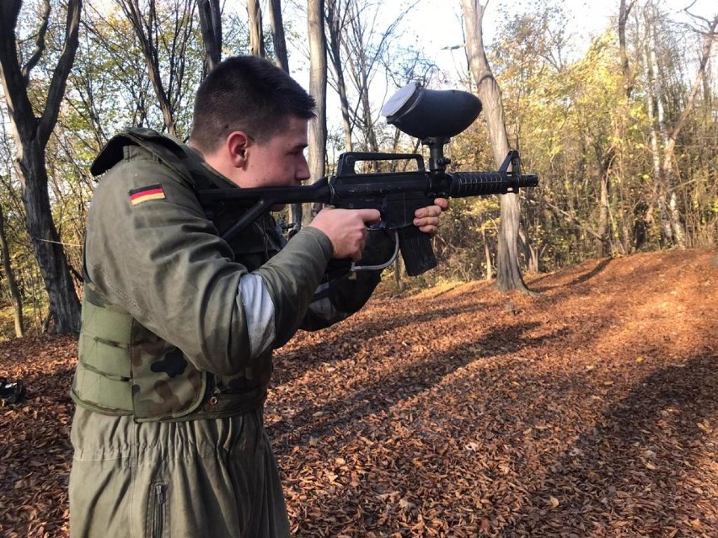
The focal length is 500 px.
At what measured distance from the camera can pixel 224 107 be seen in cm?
152

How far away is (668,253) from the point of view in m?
15.6

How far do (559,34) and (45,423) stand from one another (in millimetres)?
21466

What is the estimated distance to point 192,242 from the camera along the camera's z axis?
1199mm

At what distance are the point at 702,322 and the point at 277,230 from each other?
960cm

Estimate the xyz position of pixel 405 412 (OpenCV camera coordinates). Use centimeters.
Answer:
(52, 158, 548)

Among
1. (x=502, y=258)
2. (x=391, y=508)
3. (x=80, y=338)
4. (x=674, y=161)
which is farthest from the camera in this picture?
(x=674, y=161)

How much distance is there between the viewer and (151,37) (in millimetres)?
8484

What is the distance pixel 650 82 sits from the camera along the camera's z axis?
18391 millimetres

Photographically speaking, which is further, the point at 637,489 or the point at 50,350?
the point at 50,350

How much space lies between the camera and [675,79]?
18125 millimetres

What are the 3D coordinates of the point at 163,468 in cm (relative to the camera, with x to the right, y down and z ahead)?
(-55, 56, 139)

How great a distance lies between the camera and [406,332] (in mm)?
8750

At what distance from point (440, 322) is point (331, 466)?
222 inches

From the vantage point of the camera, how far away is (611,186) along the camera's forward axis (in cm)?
1861

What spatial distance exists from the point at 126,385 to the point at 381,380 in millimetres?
5231

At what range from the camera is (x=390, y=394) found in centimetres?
598

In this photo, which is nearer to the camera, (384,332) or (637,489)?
(637,489)

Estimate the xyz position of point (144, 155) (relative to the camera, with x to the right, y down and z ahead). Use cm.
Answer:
(-59, -31, 136)

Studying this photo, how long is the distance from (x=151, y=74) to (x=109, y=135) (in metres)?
11.0

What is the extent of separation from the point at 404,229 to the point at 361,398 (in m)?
3.92

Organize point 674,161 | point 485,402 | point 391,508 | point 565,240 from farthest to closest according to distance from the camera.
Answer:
point 565,240 > point 674,161 > point 485,402 > point 391,508

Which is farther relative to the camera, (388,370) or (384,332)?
(384,332)
